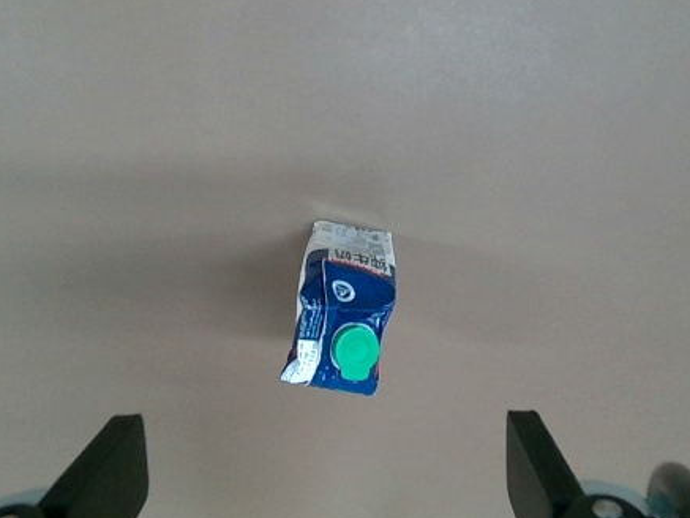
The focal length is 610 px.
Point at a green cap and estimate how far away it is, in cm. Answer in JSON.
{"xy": [354, 346], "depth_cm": 40.7}
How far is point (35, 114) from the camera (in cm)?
57.3
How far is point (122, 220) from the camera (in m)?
0.59
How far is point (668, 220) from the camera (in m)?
0.60
